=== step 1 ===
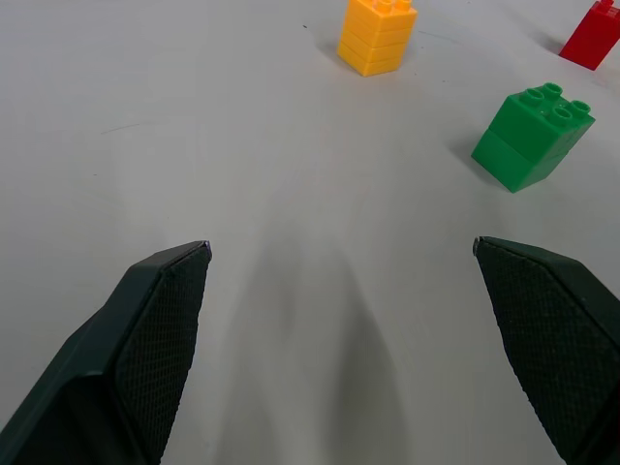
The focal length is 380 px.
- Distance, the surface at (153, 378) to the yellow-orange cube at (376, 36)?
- 21.8 cm
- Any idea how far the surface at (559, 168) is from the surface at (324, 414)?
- It comes to 19.6 cm.
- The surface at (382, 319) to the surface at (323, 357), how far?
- Best guess: 2.6 cm.
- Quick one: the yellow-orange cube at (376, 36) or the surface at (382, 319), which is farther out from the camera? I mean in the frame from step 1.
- My answer is the yellow-orange cube at (376, 36).
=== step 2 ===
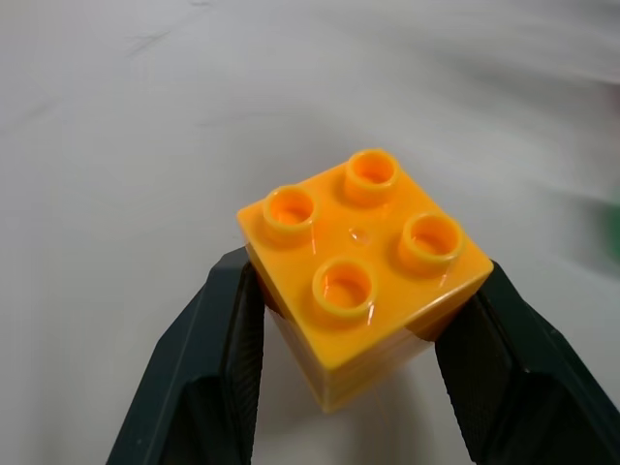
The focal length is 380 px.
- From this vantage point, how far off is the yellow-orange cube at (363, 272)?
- Maybe 6.5 cm.
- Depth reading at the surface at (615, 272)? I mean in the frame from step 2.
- 12.5 cm.
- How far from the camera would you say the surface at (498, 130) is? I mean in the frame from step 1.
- I'd say 19.0 cm.
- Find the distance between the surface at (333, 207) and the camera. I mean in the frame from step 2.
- 7.8 cm or so.
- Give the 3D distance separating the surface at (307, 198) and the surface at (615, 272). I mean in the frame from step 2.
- My estimate is 11.5 cm.
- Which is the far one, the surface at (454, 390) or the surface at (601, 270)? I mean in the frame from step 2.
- That's the surface at (601, 270).
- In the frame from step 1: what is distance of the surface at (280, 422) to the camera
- Its depth is about 11.0 cm.
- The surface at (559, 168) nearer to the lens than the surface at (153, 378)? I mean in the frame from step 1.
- no
